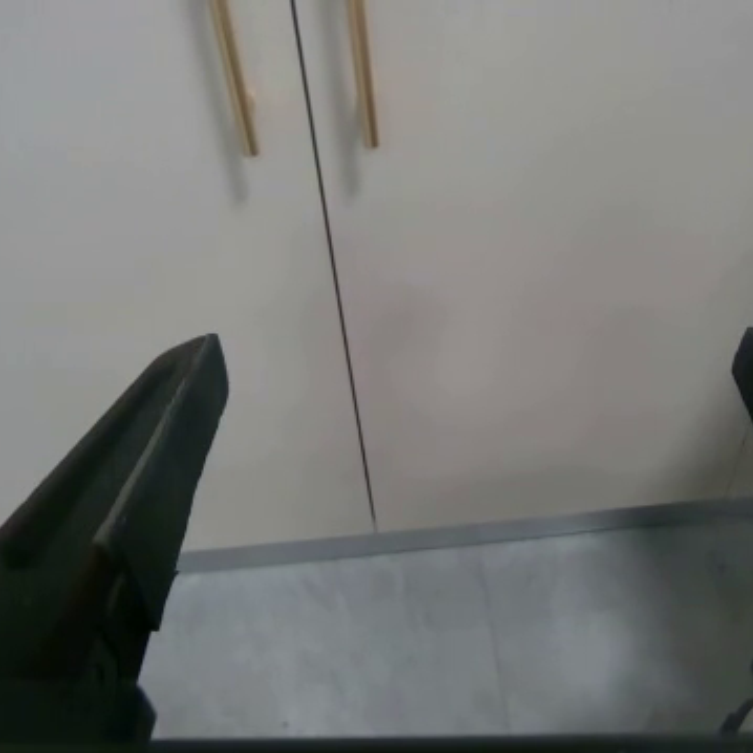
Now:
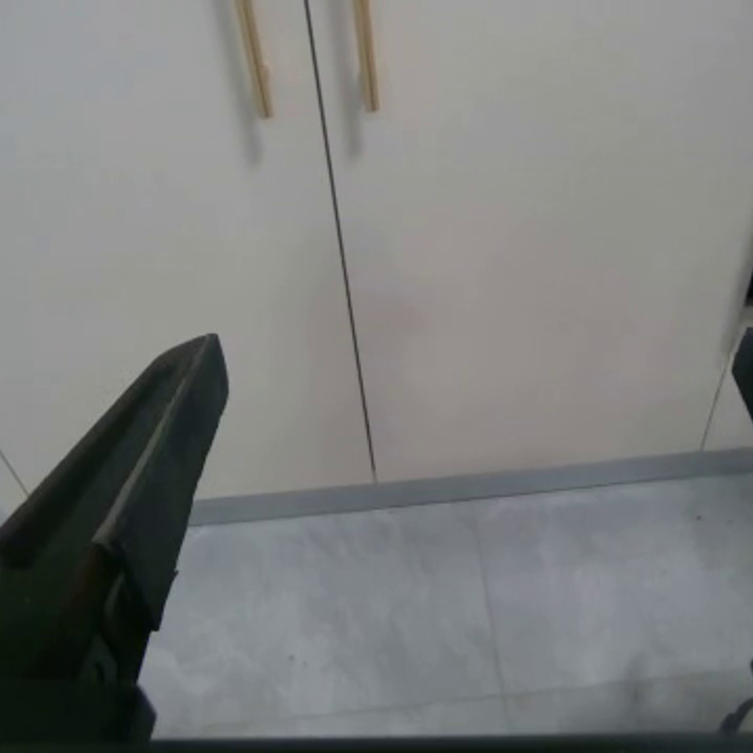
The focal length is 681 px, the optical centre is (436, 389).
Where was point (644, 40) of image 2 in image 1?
[678, 65]
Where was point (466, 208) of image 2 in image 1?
[476, 248]
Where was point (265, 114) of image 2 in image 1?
[250, 150]
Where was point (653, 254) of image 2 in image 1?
[680, 295]
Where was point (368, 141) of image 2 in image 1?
[366, 177]
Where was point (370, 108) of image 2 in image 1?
[368, 141]
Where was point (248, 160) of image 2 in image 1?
[232, 198]
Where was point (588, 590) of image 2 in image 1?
[604, 646]
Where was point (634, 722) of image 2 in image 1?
out of view
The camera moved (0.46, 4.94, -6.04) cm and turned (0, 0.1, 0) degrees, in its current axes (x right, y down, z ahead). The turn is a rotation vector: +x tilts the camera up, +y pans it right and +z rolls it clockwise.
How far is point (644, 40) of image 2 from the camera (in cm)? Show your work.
Same point in image 1: (678, 65)
Lens distortion: small
Corrected for the turn = (678, 65) rotated by (0, -0.1, 0) degrees = (677, 65)
Disparity in x = 677 - 644 = 33 px
Pixels from centre = 677 - 436 = 241 px
Depth = (focal length × move right - pixels from centre × move ahead) / disparity = (681 × 0.46 - 241 × (-6.04)) / 33 = (313.26 - (-1455.64)) / 33 = 1768.9 / 33 = 53.6 cm
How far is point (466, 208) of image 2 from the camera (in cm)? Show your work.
Same point in image 1: (476, 248)
Lens distortion: small
Corrected for the turn = (476, 248) rotated by (0, -0.1, 0) degrees = (475, 248)
Disparity in y = 248 - 208 = 40 px
Pixels from centre = 248 - 389 = -141 px
Depth = (focal length × move down - pixels from centre × move ahead) / disparity = (681 × 4.94 - (-141) × (-6.04)) / 40 = (3364.14 - 851.64) / 40 = 2512.5 / 40 = 62.8 cm
